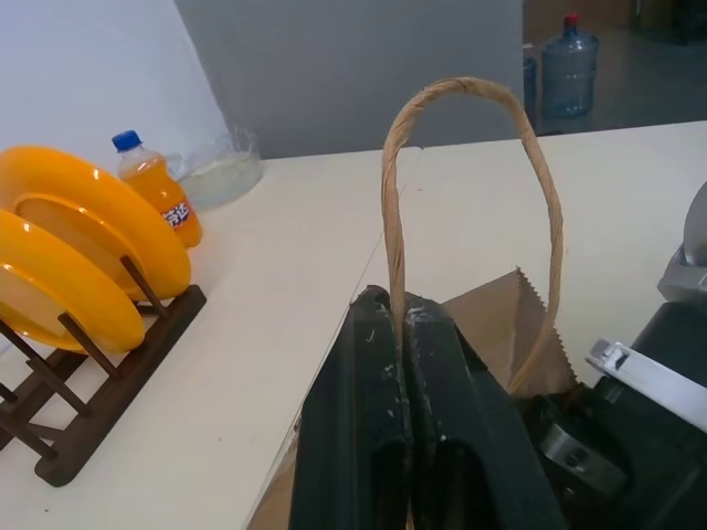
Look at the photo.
* **sensor-to-point at <140, 329> distance:** 14 in.
* **the point at <598, 493> depth:** 5 in.
* **the point at <198, 176> vs the point at <112, 226> nearer:** The point at <112, 226>.
* **est. distance the point at <140, 329> to the point at <256, 377>:** 4 in.
* **est. distance the point at <235, 454> to the point at <112, 226>:** 8 in.
* **front-most of the point at <235, 454>, the point at <256, 377>:** The point at <235, 454>.
* **distance the point at <198, 176> to the point at <124, 451>:** 15 in.
